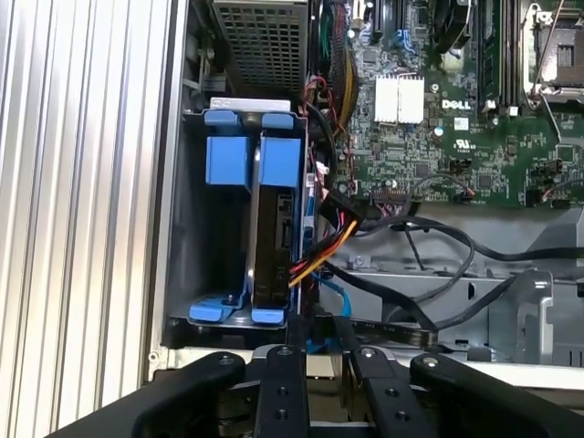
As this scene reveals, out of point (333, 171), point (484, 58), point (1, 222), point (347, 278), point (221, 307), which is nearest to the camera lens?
point (221, 307)

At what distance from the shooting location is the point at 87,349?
34.6cm

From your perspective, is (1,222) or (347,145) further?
(1,222)

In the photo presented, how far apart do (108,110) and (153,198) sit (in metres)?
0.101

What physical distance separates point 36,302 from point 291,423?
0.372 metres

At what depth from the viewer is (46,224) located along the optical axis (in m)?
0.353

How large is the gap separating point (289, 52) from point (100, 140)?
0.224m

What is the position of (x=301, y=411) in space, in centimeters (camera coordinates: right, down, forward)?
(0.2, 4.2, 8.1)

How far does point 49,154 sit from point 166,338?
0.282 m

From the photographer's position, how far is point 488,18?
32.0 centimetres

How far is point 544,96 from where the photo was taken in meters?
0.323

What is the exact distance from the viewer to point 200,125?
20.1 cm

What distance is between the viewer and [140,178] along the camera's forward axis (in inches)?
13.97

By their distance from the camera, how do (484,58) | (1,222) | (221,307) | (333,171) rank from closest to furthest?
(221,307)
(333,171)
(484,58)
(1,222)

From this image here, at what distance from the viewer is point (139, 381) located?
345 mm

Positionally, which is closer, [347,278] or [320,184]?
[347,278]

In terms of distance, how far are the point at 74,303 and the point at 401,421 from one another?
0.362 meters

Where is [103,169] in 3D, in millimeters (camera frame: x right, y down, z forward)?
(-188, -54, 355)

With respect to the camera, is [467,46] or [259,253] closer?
[259,253]

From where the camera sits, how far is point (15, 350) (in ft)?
1.132

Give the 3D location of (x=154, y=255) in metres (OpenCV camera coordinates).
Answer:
(-0.070, 0.017, 0.183)

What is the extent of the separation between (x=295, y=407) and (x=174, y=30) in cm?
18.7

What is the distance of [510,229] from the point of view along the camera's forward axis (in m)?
0.336
